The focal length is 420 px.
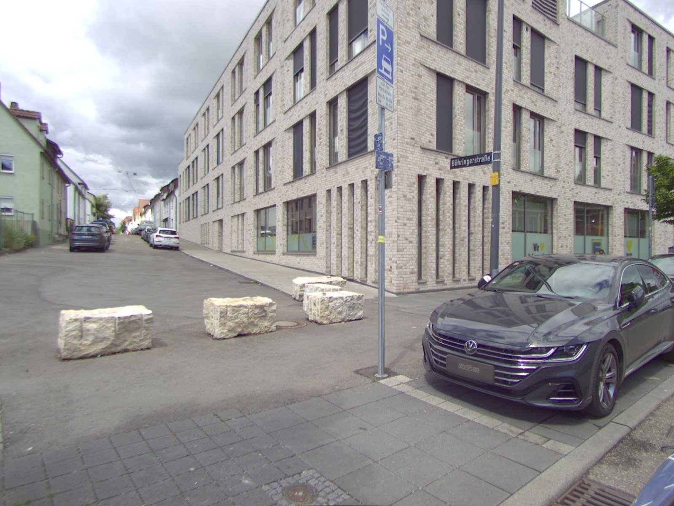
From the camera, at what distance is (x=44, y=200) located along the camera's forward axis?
29.2 m

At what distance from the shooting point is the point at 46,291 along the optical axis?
9.41 meters

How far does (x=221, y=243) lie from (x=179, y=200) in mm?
22928

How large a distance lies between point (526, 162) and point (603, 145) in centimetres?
696

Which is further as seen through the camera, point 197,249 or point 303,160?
point 197,249

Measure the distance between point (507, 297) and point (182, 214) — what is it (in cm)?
5084

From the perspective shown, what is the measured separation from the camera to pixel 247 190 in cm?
2616

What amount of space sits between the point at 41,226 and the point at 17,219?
5.74 metres

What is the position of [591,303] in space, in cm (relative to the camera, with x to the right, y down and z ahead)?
(249, 48, 405)

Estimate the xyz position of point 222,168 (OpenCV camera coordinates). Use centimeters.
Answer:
(-872, -623, 3200)

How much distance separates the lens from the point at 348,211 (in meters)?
15.0

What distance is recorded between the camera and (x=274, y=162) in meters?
21.9

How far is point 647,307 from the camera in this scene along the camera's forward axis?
455 cm

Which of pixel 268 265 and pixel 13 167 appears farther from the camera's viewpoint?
pixel 13 167

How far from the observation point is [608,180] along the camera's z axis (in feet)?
69.6

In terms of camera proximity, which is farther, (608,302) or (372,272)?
(372,272)

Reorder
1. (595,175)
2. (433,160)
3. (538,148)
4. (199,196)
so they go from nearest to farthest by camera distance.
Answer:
1. (433,160)
2. (538,148)
3. (595,175)
4. (199,196)

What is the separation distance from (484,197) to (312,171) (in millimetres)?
7028

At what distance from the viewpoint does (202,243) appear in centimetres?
3795

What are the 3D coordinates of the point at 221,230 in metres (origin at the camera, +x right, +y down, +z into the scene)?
(-9.32, -1.79, 33.92)

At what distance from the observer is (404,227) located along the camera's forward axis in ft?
40.9

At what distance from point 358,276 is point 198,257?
13184 mm

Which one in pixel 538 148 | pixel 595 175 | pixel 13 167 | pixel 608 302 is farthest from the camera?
pixel 13 167
